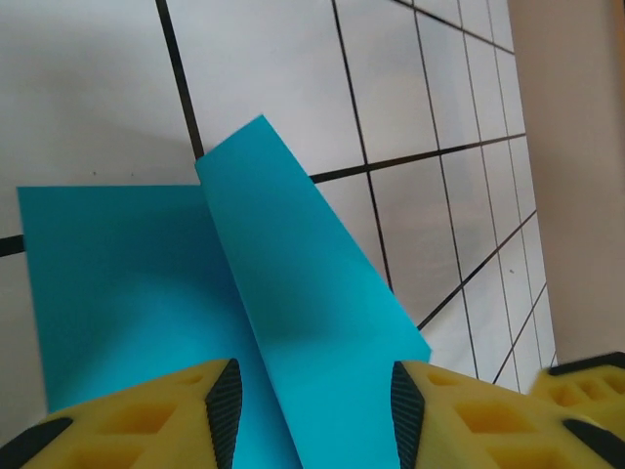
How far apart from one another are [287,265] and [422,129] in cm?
19.6

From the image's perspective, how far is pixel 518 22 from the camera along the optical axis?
1.750 feet

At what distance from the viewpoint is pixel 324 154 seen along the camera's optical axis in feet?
0.580

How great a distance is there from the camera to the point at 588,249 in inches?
21.55

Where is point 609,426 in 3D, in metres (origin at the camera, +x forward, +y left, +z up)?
(0.147, -0.115, -0.073)

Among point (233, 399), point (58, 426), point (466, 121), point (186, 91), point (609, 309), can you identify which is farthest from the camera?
point (609, 309)

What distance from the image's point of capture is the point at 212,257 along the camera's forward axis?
12.8 cm

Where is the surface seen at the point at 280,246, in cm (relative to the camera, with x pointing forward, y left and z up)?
(9.7, 0.7, -0.2)

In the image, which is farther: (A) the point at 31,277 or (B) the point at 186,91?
(B) the point at 186,91

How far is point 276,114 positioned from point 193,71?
0.038 m

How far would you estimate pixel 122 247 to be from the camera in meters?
0.106

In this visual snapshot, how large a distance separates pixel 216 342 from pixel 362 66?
0.161 metres

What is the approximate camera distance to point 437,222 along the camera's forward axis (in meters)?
0.266

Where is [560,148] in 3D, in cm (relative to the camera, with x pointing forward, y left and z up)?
(53.8, -35.1, 12.5)

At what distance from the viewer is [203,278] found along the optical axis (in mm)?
125

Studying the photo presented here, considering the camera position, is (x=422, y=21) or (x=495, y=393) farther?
(x=422, y=21)

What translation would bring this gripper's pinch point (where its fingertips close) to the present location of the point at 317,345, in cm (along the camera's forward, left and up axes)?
(0.7, 0.0, 0.6)

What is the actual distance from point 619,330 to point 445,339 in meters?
0.459

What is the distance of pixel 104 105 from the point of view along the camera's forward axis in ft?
0.345

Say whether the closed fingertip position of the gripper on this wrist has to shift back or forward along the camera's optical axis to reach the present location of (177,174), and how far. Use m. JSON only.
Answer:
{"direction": "forward", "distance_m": 0.027}

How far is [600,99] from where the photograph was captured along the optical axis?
19.82 inches

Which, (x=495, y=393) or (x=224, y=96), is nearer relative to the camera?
(x=495, y=393)

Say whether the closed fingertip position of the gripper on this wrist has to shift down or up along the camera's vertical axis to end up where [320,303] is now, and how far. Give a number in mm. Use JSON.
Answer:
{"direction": "up", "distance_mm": 17}

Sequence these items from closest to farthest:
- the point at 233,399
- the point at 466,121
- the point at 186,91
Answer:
the point at 233,399
the point at 186,91
the point at 466,121

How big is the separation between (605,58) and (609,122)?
8.1 centimetres

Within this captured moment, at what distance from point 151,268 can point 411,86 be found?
8.18 inches

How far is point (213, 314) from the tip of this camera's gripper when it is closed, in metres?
0.048
